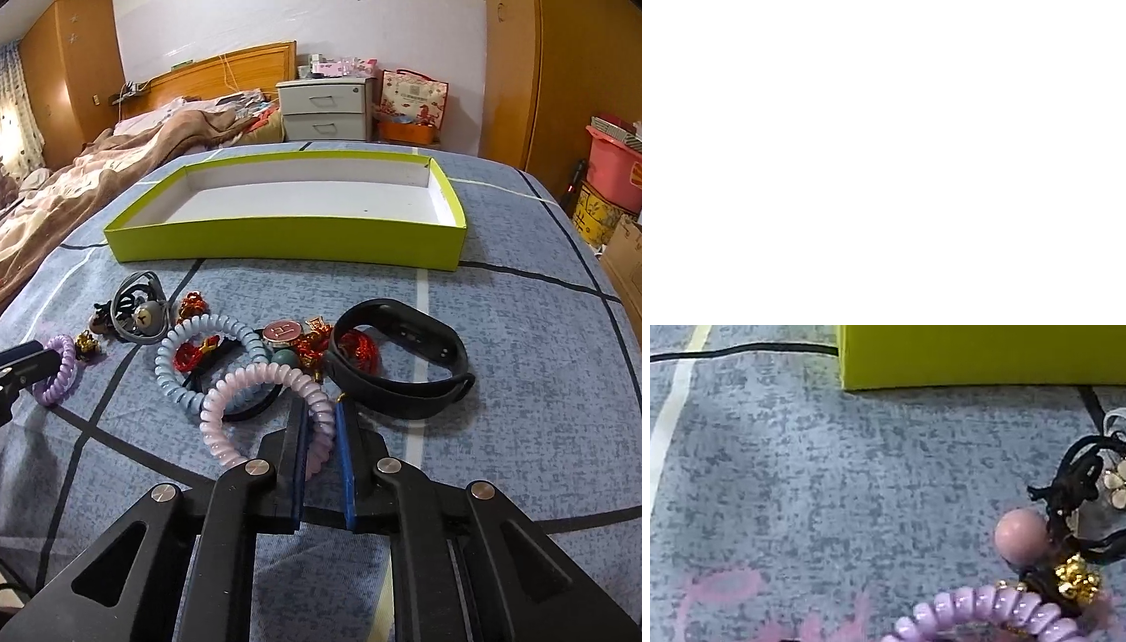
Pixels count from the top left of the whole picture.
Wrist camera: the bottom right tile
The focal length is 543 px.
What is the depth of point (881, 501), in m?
0.159
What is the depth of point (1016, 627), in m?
0.129
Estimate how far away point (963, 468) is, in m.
0.167
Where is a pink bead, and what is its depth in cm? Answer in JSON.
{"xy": [1019, 534], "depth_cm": 13.9}
